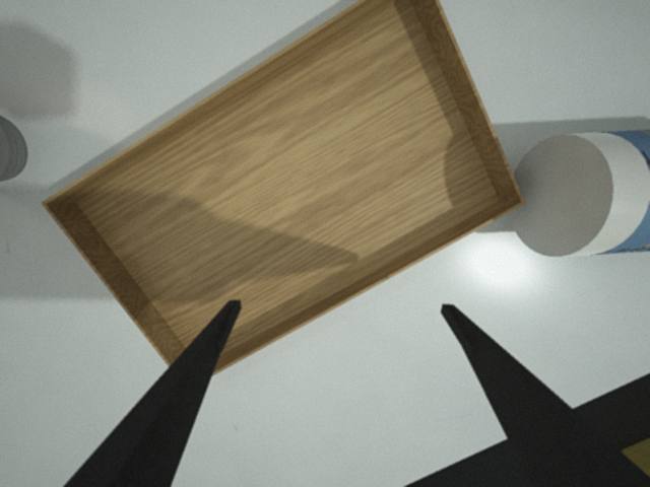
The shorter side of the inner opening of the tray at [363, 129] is 5 inches.
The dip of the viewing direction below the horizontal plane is 79°.
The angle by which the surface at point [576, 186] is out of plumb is 0°.
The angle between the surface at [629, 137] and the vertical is 31°.
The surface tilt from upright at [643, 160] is 61°.
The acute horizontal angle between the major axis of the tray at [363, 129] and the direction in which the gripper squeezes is 31°.
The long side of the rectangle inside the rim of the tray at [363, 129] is 8 inches.
